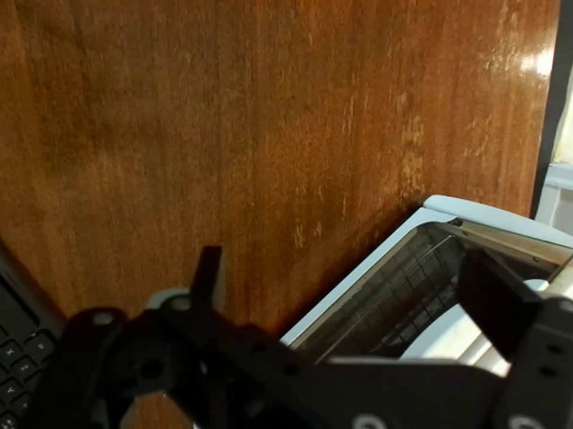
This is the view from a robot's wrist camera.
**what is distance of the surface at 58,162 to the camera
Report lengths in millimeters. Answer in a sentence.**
The camera is separated from the surface at 58,162 by 344 millimeters.

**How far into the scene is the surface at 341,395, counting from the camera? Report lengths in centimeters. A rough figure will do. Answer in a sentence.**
The range from the camera to the surface at 341,395 is 8 centimeters.

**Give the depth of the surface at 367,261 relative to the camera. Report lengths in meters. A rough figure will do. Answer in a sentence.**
The range from the camera to the surface at 367,261 is 0.49 meters.

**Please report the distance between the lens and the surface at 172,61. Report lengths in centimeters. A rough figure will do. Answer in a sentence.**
The distance between the lens and the surface at 172,61 is 37 centimeters.

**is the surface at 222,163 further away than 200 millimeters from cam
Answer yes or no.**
Yes.

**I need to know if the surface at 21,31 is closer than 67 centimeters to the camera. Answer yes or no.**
Yes.

